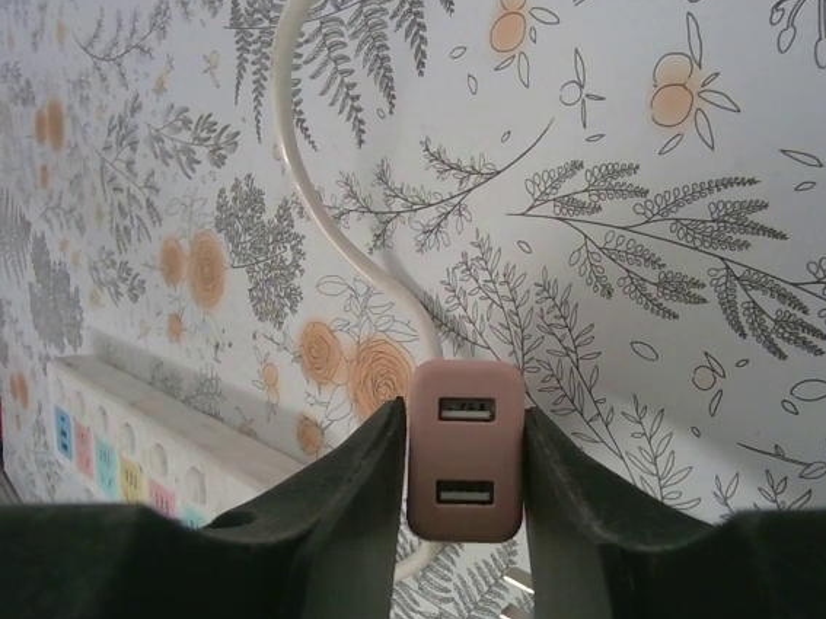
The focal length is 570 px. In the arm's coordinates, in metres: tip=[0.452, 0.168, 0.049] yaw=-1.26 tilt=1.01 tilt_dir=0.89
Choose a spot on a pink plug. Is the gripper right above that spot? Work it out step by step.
Pink plug: pixel (463, 452)
Where the gripper would land: (536, 399)
Offset right in the image ≈ 0.015 m (measured in the arm's xy plane; from this camera angle, the point appears left of the landing spot)
Offset up in the image ≈ -0.004 m
Image right, in the arm's axes = (cos(yaw), sin(yaw)) = (cos(-1.26), sin(-1.26)) = (0.306, -0.952)
Image up, in the arm's axes = (-sin(yaw), cos(yaw)) = (0.952, 0.306)
Move = offset right × image right + offset up × image up = 0.015 × (0.306, -0.952) + (-0.004) × (0.952, 0.306) = (0.001, -0.016) m
Goal = tip + move = (0.452, 0.168) + (0.001, -0.016) = (0.453, 0.152) m
Length of the move = √(0.001² + (-0.016)²) = 0.016 m
Lined up (within 0.02 m)? 0.016 < 0.02, so yes
